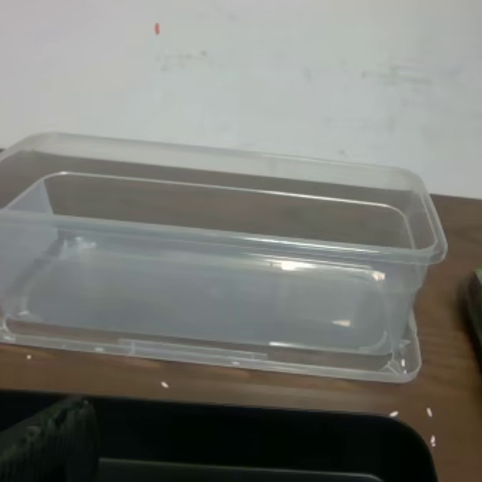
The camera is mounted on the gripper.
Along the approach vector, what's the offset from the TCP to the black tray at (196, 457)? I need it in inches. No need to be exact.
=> It's 4 inches.
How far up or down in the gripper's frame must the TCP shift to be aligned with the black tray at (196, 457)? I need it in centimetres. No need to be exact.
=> Move 14 centimetres down.
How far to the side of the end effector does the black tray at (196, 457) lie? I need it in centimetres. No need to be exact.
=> For the black tray at (196, 457): 6 centimetres left.
